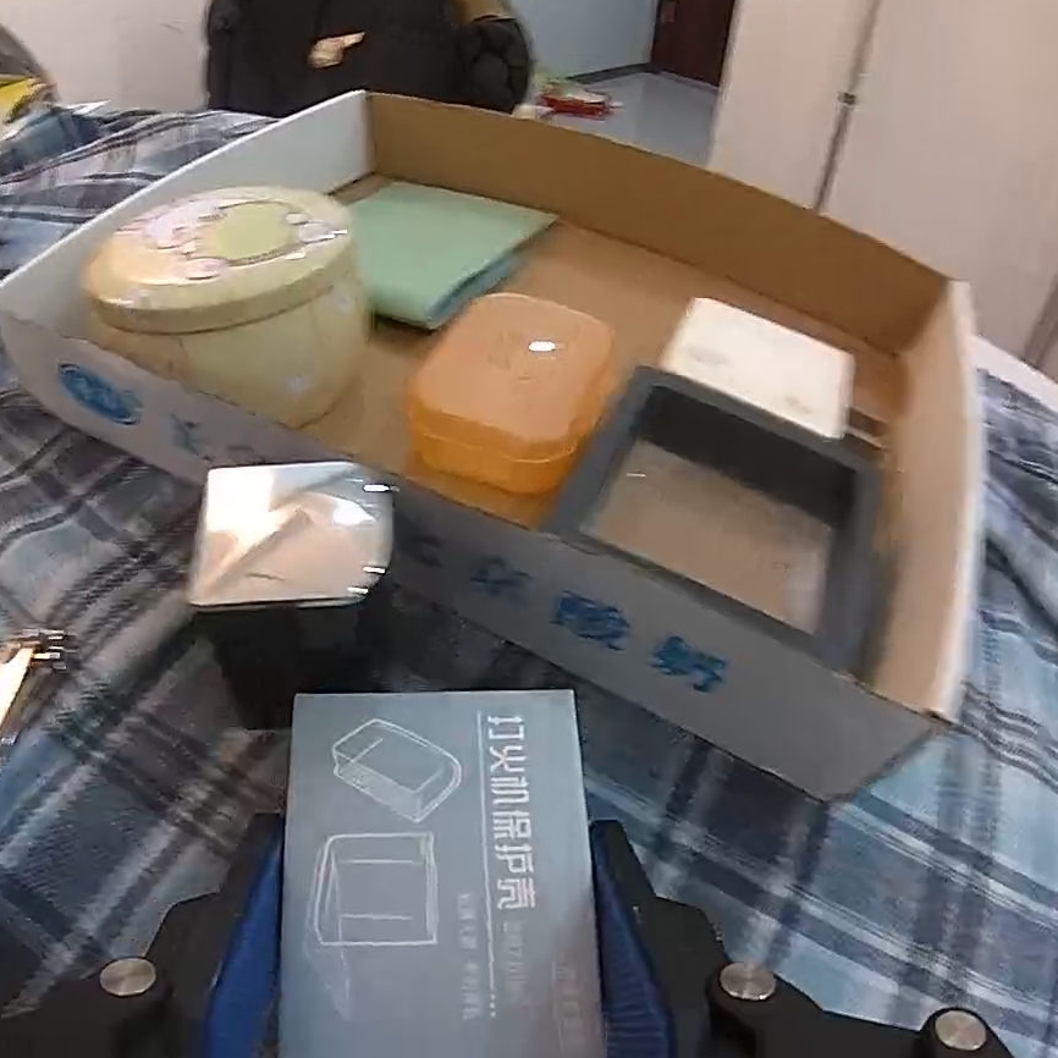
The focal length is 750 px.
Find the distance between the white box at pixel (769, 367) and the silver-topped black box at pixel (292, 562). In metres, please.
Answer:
The distance separating the white box at pixel (769, 367) and the silver-topped black box at pixel (292, 562) is roughly 0.140 m.
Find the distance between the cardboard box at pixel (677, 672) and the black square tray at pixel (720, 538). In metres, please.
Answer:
The distance separating the cardboard box at pixel (677, 672) and the black square tray at pixel (720, 538) is roughly 0.053 m.
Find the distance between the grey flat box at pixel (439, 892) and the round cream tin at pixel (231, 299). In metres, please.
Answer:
The distance separating the grey flat box at pixel (439, 892) and the round cream tin at pixel (231, 299) is roughly 0.124 m.
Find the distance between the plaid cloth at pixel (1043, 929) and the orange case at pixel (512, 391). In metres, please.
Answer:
The distance separating the plaid cloth at pixel (1043, 929) and the orange case at pixel (512, 391) is roughly 0.175 m.
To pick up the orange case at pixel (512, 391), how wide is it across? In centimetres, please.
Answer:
The physical width of the orange case at pixel (512, 391) comes out to 4.4 cm.
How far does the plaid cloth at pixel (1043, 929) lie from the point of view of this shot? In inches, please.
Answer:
Looking through the camera, the plaid cloth at pixel (1043, 929) is about 4.5 in away.
